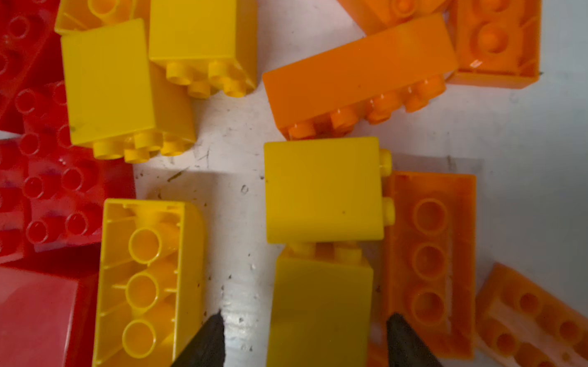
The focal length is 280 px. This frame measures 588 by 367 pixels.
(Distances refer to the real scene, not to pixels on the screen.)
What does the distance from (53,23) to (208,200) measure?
0.310ft

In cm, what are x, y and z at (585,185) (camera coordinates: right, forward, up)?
(12.2, 11.1, -0.1)

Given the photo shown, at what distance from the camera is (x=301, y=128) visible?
0.097 m

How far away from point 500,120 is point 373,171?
0.233ft

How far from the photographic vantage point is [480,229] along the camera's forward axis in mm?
116

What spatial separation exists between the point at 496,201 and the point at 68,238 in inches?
6.89

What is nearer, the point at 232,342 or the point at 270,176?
the point at 270,176

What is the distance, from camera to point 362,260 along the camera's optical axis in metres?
0.096

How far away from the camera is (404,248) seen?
4.32 inches

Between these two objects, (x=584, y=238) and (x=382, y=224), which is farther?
(x=584, y=238)

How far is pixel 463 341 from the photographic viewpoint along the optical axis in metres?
0.105

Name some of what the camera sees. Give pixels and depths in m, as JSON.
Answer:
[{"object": "upturned orange brick", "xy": [430, 260], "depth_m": 0.109}, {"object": "upturned yellow brick", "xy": [146, 293], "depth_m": 0.112}]

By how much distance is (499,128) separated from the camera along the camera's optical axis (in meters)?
0.116

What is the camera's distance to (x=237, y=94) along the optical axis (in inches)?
4.79

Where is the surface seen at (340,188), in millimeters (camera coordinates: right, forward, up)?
(16, 92, -1)

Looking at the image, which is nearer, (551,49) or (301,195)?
(301,195)

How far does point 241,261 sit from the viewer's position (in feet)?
0.417

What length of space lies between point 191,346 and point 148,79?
82mm
